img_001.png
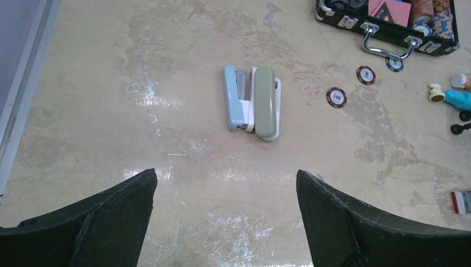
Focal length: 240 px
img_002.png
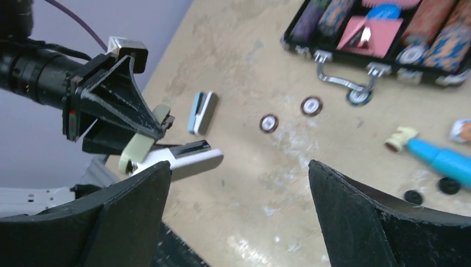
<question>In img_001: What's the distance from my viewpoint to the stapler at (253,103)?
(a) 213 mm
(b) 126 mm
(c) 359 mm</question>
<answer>c</answer>
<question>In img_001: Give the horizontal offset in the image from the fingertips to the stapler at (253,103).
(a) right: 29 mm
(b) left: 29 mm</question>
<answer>a</answer>
